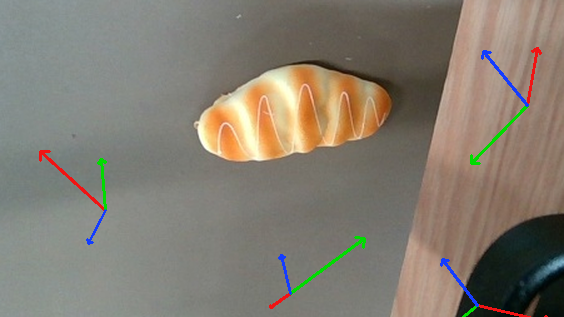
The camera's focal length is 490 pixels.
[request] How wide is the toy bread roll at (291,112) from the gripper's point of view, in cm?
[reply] 6
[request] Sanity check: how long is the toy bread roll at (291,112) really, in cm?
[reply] 14
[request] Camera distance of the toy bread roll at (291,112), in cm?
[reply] 32
